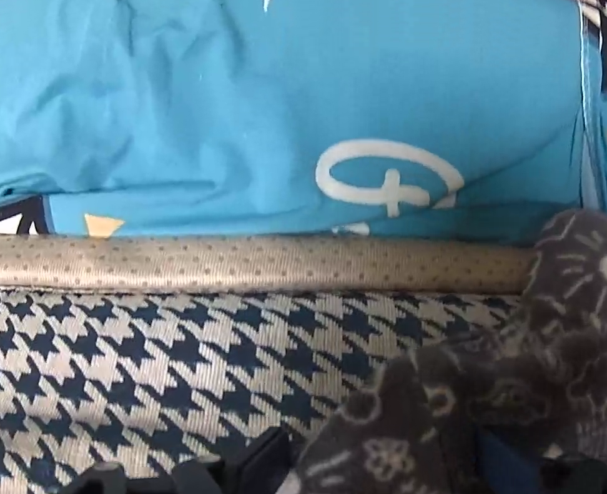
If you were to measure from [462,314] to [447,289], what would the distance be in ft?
0.072

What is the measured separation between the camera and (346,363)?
194 millimetres

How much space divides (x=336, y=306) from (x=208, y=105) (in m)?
0.121

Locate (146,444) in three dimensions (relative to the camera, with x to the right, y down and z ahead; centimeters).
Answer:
(-6.2, 7.0, 15.8)

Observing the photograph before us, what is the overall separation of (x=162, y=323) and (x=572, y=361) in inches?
6.95

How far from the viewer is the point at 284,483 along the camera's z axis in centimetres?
12.9

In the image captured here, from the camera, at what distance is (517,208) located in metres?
0.251

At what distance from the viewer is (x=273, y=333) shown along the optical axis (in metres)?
0.202

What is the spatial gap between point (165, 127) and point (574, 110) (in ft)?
0.741

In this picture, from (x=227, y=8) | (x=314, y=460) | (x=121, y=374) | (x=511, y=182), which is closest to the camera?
(x=314, y=460)

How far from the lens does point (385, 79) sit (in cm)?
23.0

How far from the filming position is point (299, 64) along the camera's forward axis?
0.226 meters

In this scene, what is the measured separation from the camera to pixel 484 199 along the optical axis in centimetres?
24.8

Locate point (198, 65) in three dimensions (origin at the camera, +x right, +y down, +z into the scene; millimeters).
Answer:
(-56, -93, 223)

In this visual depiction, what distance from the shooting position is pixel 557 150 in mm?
240

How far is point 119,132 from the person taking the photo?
23.1 cm

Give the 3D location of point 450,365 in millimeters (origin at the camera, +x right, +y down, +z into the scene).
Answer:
(49, 39, 147)

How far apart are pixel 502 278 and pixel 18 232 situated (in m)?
0.272

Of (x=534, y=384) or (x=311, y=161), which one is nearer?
(x=534, y=384)

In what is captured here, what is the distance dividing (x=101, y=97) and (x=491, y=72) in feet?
0.678

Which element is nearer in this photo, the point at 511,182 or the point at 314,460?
the point at 314,460

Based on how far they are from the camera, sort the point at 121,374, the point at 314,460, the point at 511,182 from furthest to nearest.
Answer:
the point at 511,182
the point at 121,374
the point at 314,460
